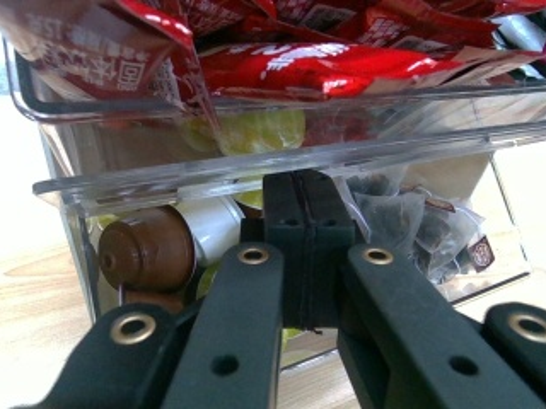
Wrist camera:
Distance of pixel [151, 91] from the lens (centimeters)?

7.1 cm.

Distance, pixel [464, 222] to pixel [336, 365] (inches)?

It's about 5.0 in.

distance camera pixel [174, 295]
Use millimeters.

Close to 190 mm.

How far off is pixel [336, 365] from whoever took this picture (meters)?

About 0.253 m from the camera.

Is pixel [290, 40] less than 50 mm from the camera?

no

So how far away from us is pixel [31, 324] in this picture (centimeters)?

22.6 cm or so.

